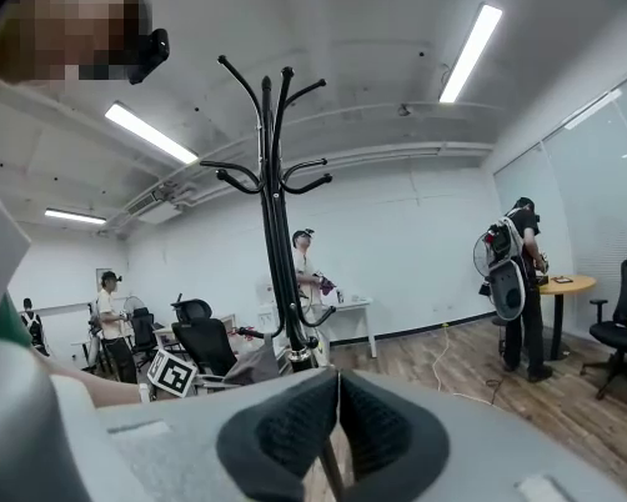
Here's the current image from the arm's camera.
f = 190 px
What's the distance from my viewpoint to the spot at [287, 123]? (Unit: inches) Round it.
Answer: 85 inches.
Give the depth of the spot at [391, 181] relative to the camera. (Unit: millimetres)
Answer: 2939 millimetres.
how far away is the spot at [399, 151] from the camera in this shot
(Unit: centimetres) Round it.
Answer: 251 centimetres.
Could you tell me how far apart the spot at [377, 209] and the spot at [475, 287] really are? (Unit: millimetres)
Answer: 2110 millimetres.
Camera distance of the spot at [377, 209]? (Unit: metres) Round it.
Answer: 2.93 metres.
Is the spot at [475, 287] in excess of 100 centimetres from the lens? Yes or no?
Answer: Yes.
